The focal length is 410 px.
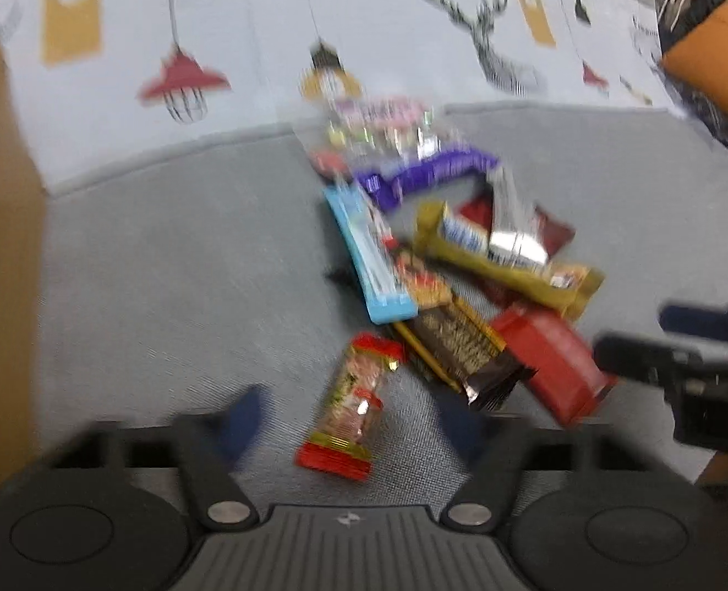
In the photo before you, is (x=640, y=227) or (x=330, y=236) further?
(x=640, y=227)

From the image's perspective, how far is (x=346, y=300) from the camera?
0.223m

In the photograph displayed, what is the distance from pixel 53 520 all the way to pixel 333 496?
131 millimetres

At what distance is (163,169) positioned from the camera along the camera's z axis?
267 mm

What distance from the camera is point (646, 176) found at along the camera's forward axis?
39.7 cm

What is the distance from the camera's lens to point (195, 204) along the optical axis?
9.90 inches

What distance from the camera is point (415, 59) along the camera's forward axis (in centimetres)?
38.7

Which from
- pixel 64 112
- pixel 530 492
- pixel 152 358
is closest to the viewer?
pixel 530 492

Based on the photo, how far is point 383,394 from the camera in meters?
0.194

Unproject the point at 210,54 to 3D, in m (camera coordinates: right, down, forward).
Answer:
(-0.134, -0.212, 0.298)

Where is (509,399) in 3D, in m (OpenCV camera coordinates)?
(0.076, 0.054, 0.201)

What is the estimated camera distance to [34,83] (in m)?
0.232

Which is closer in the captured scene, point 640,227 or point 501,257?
point 501,257

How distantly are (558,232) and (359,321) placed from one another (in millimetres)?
177

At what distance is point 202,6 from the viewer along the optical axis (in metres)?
0.288

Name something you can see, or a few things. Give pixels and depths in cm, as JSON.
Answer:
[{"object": "small red-ended candy bar", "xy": [355, 406], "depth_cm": 18.1}]

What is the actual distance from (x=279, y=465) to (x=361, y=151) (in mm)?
227

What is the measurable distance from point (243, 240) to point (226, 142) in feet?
0.354
